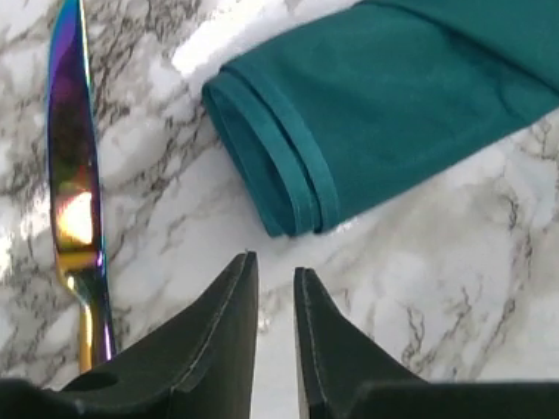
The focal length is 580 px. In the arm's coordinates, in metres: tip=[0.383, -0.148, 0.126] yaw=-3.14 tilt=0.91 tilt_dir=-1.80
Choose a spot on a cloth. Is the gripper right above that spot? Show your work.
Cloth: pixel (369, 98)
Where the gripper would land: (211, 251)
Error right in the image ≈ 0.062 m
Error up in the image ≈ 0.065 m
Image right, in the arm's axes = (cos(yaw), sin(yaw)) = (cos(-3.14), sin(-3.14)) = (-1.000, -0.002)
Image up, in the arm's axes = (-sin(yaw), cos(yaw)) = (0.002, -1.000)
Move = error right · image right + error up · image up = 0.062 · (-1.000, -0.002) + 0.065 · (0.002, -1.000) = (-0.062, -0.065) m
Goal = tip + move = (0.383, -0.148) + (-0.062, -0.065) = (0.321, -0.213) m
Length of the move = √((-0.062)² + (-0.065)²) = 0.090 m
Lined up (within 0.02 m)? 0.090 ≥ 0.02, so no
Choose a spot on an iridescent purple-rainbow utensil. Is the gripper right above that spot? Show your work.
Iridescent purple-rainbow utensil: pixel (74, 194)
Where the gripper would land: (211, 251)
Error right in the image ≈ -0.056 m
Error up in the image ≈ 0.024 m
Image right, in the arm's axes = (cos(yaw), sin(yaw)) = (cos(-3.14), sin(-3.14)) = (-1.000, -0.002)
Image up, in the arm's axes = (-sin(yaw), cos(yaw)) = (0.002, -1.000)
Move = error right · image right + error up · image up = -0.056 · (-1.000, -0.002) + 0.024 · (0.002, -1.000) = (0.056, -0.024) m
Goal = tip + move = (0.383, -0.148) + (0.056, -0.024) = (0.439, -0.172) m
Length of the move = √(0.056² + (-0.024)²) = 0.061 m
Lined up (within 0.02 m)? 0.061 ≥ 0.02, so no
